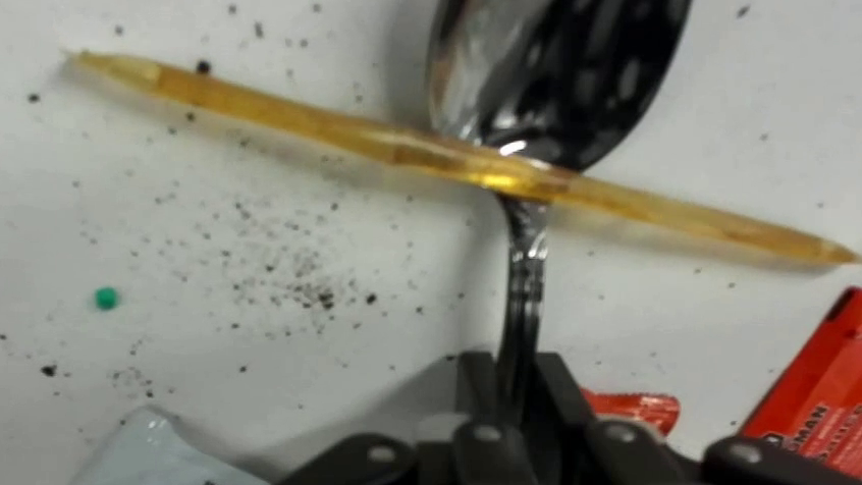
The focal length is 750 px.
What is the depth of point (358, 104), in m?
0.137
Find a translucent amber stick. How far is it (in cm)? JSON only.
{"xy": [445, 157], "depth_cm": 13.5}
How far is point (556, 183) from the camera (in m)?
0.141
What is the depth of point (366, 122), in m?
0.137
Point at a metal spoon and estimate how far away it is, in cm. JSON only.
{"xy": [554, 38], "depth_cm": 12.2}
